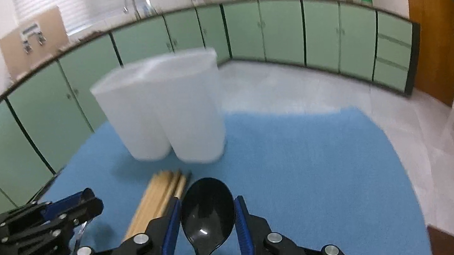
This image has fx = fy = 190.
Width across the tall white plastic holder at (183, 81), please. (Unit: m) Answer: 0.071 metres
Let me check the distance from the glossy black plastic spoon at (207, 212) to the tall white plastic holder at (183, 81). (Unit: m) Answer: 0.113 metres
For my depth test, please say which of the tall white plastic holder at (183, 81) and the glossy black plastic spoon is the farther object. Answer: the tall white plastic holder
